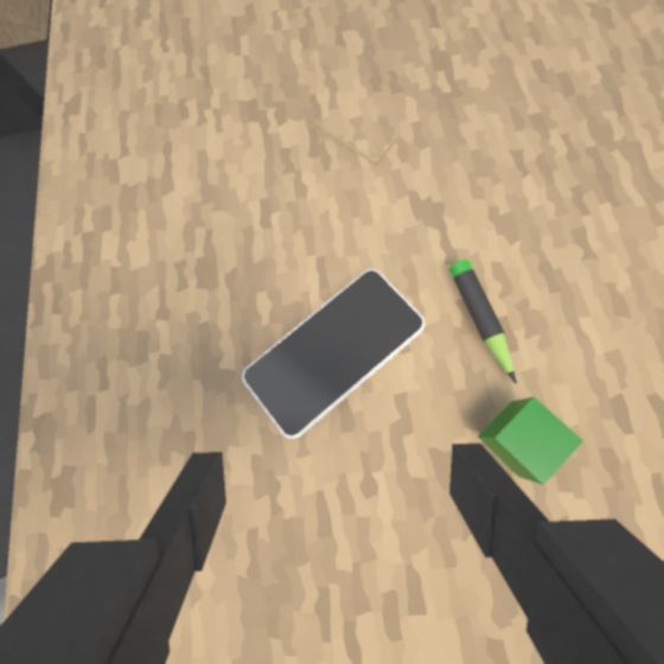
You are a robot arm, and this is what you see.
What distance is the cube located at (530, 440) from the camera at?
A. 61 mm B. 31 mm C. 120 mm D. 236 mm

D.

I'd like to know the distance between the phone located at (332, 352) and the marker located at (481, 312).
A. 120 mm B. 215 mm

A.

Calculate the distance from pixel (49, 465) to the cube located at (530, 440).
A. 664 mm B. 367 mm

B.

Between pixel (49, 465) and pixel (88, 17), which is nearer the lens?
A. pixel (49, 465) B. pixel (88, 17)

A.

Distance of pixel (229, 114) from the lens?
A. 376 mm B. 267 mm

A.

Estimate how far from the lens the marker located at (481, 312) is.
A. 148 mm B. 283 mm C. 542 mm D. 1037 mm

B.

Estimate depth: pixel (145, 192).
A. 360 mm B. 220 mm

A.

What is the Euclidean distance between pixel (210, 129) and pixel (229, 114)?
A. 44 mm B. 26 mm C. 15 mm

B.

